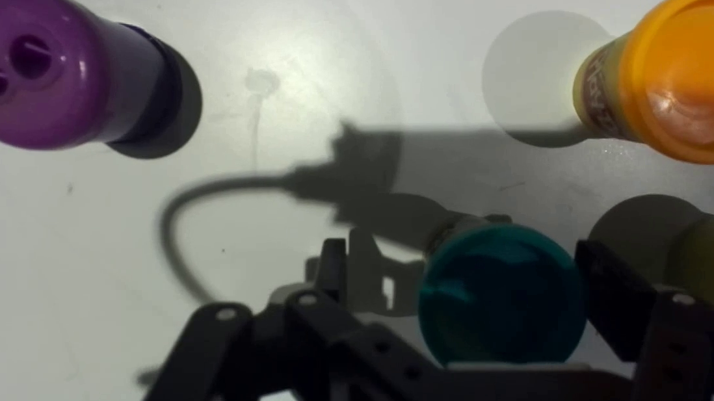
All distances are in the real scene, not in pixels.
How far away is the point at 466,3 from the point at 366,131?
2.44 inches

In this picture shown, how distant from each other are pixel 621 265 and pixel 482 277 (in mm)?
40

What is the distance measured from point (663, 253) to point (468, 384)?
0.495 feet

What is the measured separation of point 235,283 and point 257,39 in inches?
3.88

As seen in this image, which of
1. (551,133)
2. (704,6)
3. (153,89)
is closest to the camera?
(704,6)

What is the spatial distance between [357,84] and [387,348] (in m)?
0.12

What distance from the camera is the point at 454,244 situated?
14.2cm

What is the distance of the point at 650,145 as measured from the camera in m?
0.14

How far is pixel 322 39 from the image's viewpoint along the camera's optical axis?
184 mm

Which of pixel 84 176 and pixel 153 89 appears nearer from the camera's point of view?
pixel 153 89

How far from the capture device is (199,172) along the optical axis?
19.3 centimetres

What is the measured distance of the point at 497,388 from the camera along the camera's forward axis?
0.293 feet

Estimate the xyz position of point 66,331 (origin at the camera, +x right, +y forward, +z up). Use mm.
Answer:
(-121, 204, -55)

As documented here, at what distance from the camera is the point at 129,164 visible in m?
0.19

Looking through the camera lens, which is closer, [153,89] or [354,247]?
[153,89]

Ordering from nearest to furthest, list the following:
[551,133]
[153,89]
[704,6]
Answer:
[704,6] → [153,89] → [551,133]

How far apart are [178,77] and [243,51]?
0.088 feet

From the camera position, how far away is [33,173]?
7.67 inches

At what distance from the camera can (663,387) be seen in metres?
0.08

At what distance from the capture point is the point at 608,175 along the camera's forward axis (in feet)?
0.62

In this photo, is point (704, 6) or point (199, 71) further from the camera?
point (199, 71)

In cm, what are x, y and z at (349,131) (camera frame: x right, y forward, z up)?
(-0.3, 18.9, 2.7)

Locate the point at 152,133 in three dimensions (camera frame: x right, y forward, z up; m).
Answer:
(-0.078, 0.185, 0.026)
